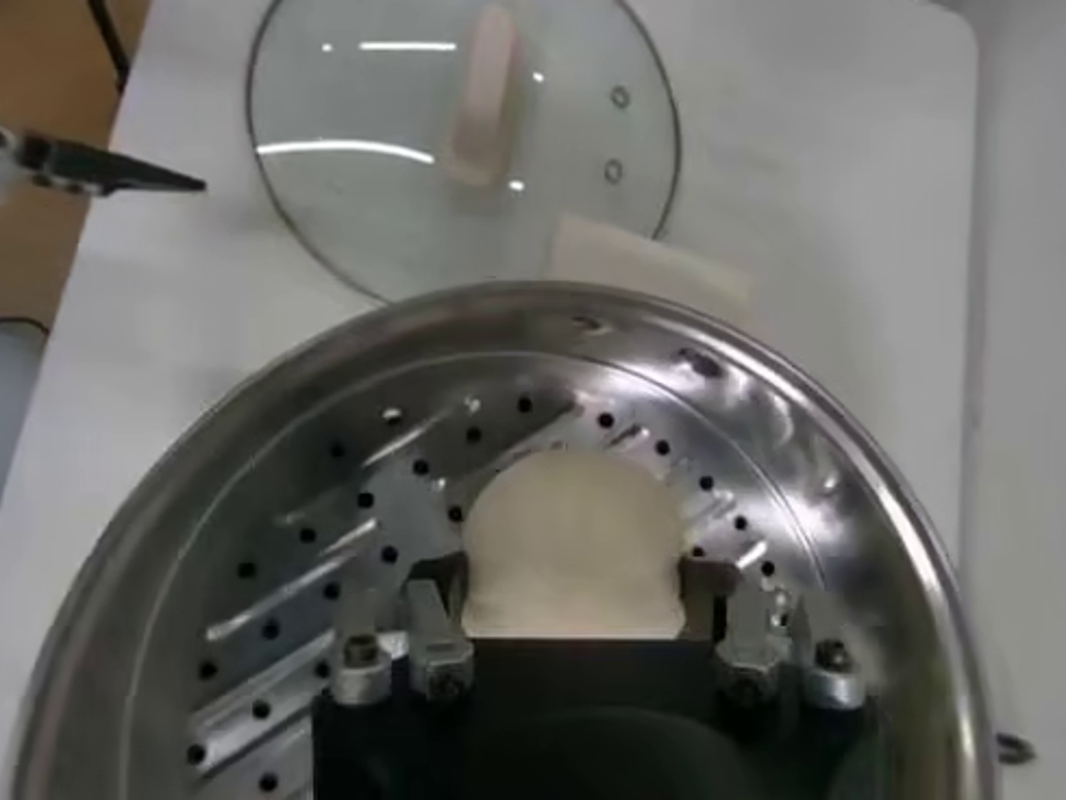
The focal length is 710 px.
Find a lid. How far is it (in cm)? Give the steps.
Location: (360, 68)
Edge pixels: (257, 150), (677, 150)
Apparent size = 677 - 257 = 420 px
Real size ~ 27.1 cm
Depth = focal length * real size / apparent size = 710 * 27.1 / 420 = 45.8 cm
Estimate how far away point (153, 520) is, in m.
0.24
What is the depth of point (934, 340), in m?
0.51
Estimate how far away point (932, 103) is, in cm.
54.6
